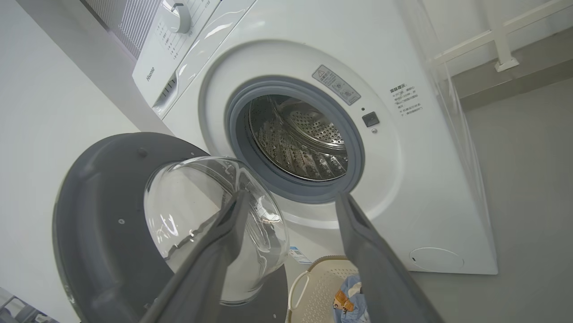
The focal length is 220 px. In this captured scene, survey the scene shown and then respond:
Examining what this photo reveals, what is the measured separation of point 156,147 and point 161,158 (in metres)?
0.021

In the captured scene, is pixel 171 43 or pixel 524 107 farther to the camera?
pixel 524 107

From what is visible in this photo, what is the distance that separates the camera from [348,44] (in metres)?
0.271

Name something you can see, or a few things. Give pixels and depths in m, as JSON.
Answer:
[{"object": "knob", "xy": [177, 18], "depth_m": 0.346}, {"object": "door", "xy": [103, 224], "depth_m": 0.226}]

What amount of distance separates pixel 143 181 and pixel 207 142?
0.268 metres

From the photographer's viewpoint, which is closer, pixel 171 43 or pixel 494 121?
pixel 171 43

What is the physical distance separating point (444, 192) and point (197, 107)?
1.652ft

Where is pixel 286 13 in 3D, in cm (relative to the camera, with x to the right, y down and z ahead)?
(0.2, -19.3, 28.0)

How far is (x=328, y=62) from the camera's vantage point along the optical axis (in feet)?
1.023

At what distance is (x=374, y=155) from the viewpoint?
38.5cm

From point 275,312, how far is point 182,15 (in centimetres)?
52.1

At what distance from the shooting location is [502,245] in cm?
47.0

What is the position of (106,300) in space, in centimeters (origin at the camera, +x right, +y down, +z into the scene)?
(-17.0, 13.2, 19.8)

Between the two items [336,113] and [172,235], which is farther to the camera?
[336,113]

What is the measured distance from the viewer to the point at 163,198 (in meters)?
0.282

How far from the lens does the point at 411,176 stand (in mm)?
357

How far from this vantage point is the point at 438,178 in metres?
0.336

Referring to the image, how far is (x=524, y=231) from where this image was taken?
46.1 cm
